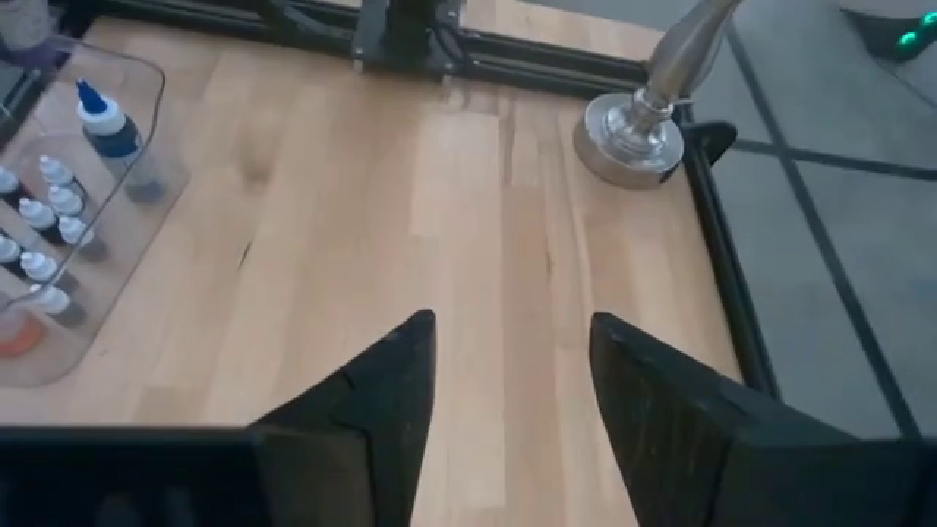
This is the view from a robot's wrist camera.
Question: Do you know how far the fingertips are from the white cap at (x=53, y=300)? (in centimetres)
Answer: Approx. 39.2 centimetres

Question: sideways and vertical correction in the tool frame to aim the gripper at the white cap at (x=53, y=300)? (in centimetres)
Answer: 31.4 centimetres to the left, 9.3 centimetres down

